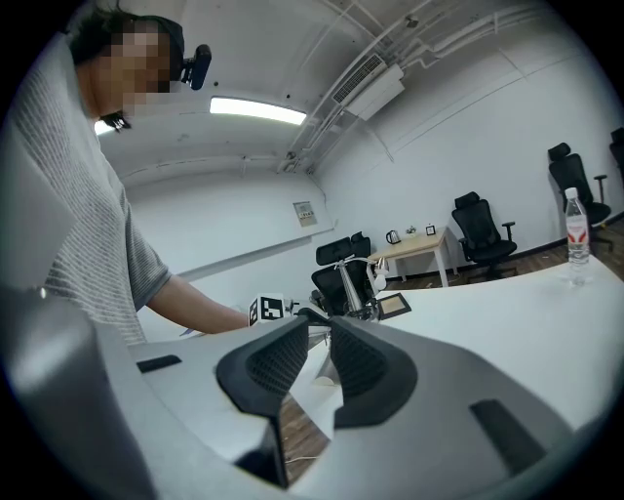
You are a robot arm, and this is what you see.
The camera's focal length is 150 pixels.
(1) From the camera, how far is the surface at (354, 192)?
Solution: 2768 mm
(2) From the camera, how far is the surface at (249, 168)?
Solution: 2624 mm
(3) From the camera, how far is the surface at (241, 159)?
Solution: 2104 mm
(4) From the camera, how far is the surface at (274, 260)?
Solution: 2603 mm
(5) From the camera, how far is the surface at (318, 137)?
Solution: 2392 mm
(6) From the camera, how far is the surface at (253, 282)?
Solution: 2331 mm
